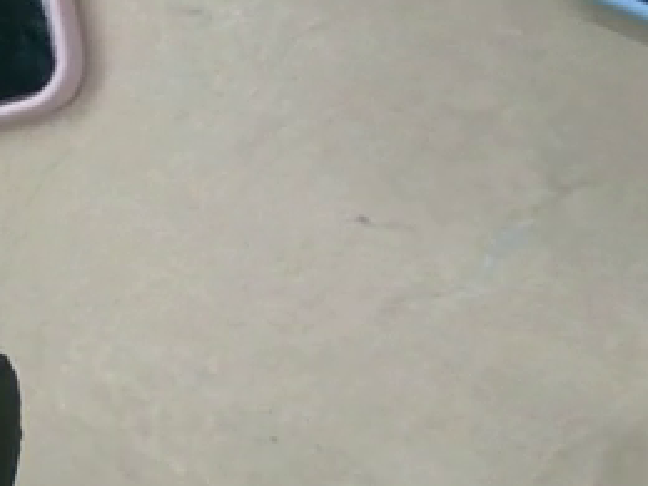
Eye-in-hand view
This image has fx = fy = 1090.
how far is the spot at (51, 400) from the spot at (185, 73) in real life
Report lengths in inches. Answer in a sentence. The segment joining the spot at (185, 73) and the spot at (51, 400) has a length of 3.9 in.
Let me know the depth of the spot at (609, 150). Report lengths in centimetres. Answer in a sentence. From where the picture was taken, the spot at (609, 150) is about 26.4 cm away.
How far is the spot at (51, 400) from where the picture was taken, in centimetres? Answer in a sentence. From where the picture was taken, the spot at (51, 400) is about 30.5 cm away.
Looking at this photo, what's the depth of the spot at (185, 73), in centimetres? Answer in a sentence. Looking through the camera, the spot at (185, 73) is about 29.0 cm away.
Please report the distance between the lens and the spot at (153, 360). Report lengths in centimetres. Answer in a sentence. The estimated depth of the spot at (153, 360) from the camera is 29.7 cm.
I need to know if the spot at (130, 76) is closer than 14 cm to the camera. No.
